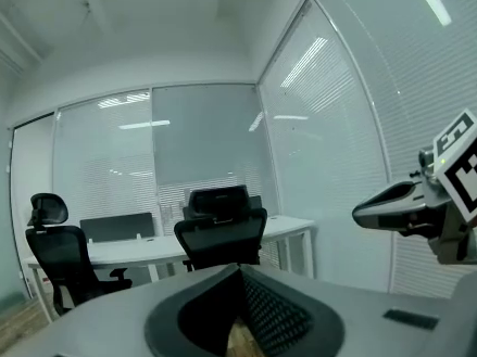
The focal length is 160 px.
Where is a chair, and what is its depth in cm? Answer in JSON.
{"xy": [220, 224], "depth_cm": 86.2}
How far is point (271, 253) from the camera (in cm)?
174.4
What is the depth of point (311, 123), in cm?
115.8
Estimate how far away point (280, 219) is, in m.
1.548
